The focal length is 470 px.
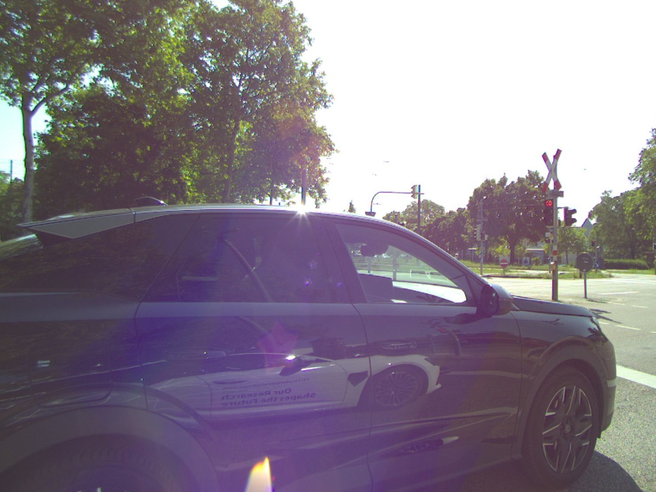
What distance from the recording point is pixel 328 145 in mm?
26478

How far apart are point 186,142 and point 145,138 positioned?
10.4 feet

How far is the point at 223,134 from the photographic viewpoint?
19.4m

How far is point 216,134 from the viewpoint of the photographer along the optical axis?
19.4 metres

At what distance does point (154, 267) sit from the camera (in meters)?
1.75

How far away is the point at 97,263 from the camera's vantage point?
170 centimetres

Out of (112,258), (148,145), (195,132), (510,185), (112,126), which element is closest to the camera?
(112,258)

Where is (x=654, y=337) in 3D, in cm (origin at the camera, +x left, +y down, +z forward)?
(-543, 146, 795)

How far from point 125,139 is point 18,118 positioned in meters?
9.27

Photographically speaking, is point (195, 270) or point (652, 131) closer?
point (195, 270)

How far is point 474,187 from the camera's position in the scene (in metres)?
66.4

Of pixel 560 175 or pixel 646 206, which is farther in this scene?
pixel 646 206

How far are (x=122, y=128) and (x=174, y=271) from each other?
27.6 m

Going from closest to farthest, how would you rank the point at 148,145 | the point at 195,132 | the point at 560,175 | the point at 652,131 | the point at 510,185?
1. the point at 560,175
2. the point at 195,132
3. the point at 148,145
4. the point at 652,131
5. the point at 510,185

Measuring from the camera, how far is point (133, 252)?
72.7 inches

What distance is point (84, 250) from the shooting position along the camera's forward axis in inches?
67.8

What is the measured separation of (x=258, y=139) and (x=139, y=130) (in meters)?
8.53

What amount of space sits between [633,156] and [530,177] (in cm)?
1266

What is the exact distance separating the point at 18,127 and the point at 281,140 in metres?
9.97

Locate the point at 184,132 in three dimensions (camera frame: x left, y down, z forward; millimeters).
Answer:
(7481, -5637, 23924)

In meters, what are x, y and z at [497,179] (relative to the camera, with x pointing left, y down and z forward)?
(-23.08, -8.77, 64.53)

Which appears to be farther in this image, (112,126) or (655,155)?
(655,155)

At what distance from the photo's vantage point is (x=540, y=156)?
48.7 feet
